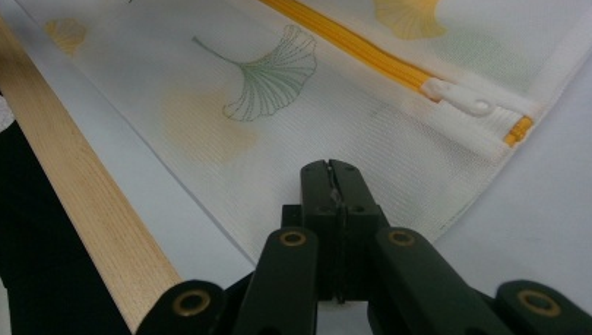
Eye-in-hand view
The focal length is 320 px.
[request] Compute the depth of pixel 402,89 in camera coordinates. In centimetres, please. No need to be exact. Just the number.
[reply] 12
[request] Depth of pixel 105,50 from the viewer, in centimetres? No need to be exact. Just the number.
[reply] 17
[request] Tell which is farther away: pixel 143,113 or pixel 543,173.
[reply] pixel 143,113
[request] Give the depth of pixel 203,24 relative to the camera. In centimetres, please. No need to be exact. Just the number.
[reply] 16
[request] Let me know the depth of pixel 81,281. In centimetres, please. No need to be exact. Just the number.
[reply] 14
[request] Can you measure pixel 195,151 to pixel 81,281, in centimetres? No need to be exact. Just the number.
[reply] 8
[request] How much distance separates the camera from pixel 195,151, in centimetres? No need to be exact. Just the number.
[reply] 13
